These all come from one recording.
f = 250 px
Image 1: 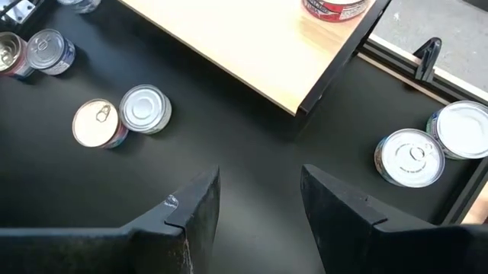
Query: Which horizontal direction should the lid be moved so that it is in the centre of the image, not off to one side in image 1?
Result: right
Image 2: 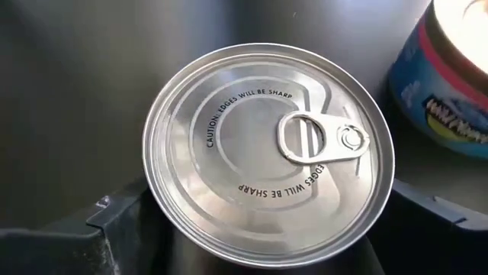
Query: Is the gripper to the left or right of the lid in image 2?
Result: left
